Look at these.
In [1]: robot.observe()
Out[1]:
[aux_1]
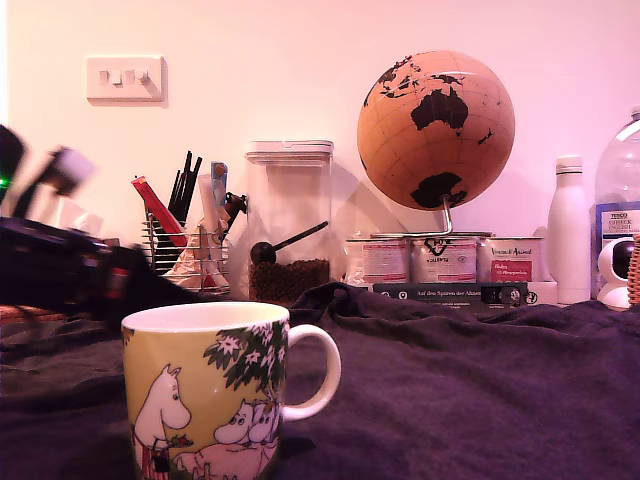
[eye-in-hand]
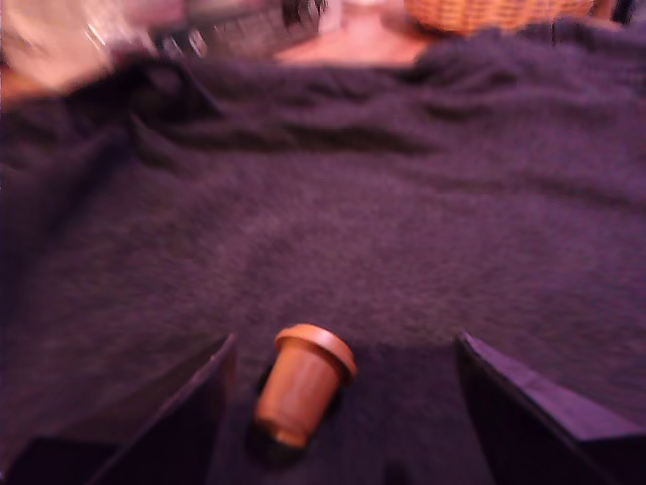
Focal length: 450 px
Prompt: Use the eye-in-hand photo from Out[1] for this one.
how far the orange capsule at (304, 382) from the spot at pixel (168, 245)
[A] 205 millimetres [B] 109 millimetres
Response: B

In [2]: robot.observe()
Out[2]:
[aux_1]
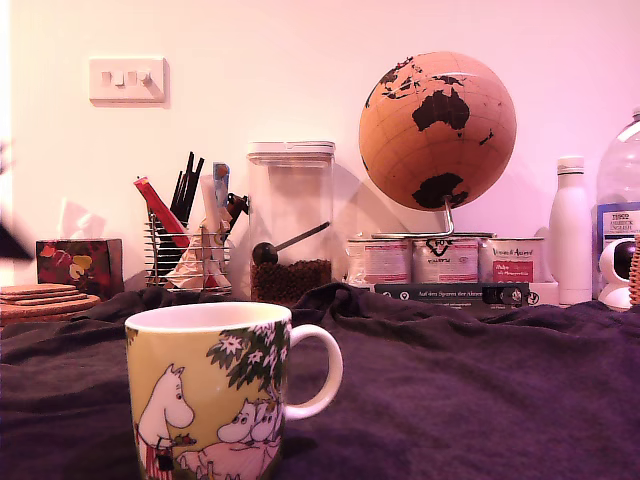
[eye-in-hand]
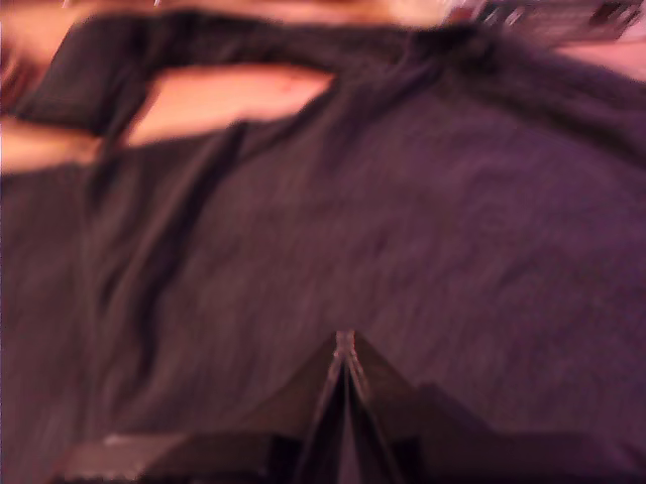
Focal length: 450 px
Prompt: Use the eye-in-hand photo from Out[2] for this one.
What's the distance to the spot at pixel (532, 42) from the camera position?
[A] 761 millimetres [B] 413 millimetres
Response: B

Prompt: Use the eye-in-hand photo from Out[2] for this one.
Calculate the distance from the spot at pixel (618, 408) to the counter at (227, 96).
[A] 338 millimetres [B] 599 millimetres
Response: A

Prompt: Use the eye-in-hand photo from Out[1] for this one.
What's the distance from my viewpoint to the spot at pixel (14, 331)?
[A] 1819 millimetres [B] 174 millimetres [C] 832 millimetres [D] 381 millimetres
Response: B

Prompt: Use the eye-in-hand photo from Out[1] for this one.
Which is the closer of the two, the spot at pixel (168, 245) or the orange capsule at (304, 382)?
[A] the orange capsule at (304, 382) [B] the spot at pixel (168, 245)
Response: A

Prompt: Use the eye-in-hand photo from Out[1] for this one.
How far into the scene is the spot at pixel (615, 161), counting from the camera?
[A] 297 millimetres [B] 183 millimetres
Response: A

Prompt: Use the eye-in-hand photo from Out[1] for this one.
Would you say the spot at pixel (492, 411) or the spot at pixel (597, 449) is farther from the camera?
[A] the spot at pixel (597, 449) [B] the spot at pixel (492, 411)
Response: B

